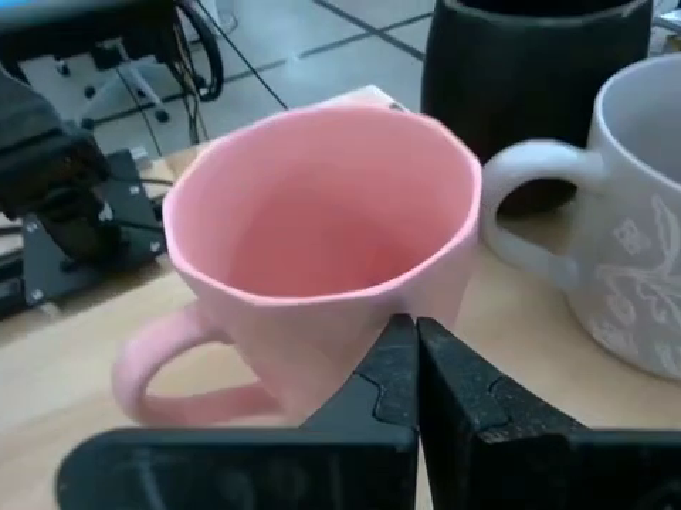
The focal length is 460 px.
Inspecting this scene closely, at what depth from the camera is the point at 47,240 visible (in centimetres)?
47.6

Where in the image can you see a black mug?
(536,50)

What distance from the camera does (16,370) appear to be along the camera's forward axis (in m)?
0.22

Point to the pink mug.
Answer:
(324, 269)

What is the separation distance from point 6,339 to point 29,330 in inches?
0.76

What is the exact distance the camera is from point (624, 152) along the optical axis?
0.442ft

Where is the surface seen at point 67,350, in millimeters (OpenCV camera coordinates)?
(-129, 45, 226)

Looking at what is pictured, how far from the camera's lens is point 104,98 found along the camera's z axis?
2342mm

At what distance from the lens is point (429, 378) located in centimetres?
8.0

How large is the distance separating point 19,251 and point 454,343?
52.9 centimetres

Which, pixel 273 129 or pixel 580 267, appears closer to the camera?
pixel 273 129

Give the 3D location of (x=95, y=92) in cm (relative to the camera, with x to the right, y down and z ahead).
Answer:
(-123.2, -82.1, 241.2)

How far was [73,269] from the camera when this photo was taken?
444 millimetres

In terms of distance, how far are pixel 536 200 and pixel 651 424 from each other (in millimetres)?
114

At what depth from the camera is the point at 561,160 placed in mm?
148

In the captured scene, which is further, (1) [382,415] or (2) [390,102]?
(2) [390,102]

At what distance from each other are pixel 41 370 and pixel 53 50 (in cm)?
59.3

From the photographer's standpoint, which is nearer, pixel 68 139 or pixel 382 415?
pixel 382 415

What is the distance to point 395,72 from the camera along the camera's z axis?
2.24 meters
